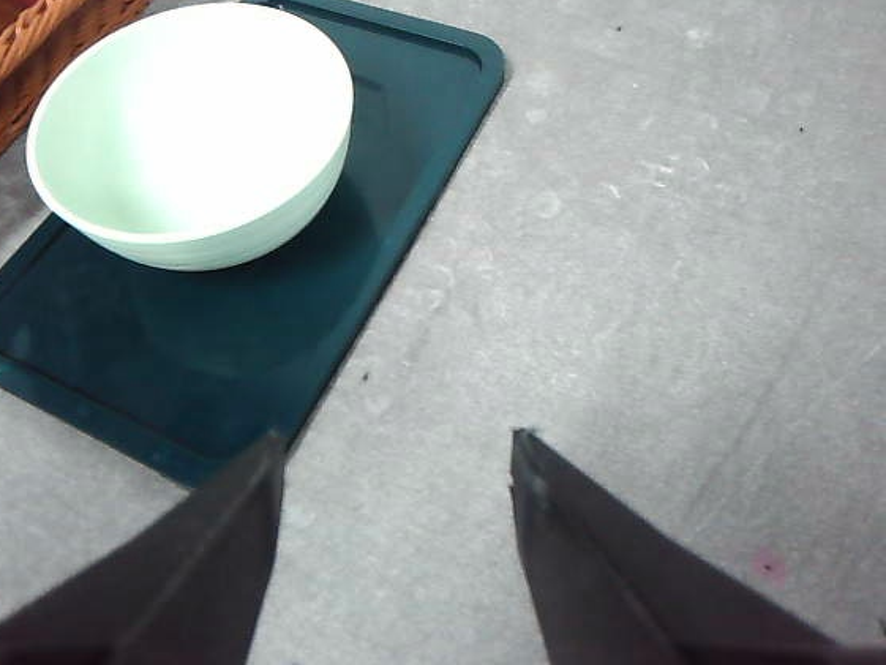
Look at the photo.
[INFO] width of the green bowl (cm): 13.2
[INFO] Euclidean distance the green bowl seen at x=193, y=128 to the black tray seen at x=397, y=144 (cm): 9.9
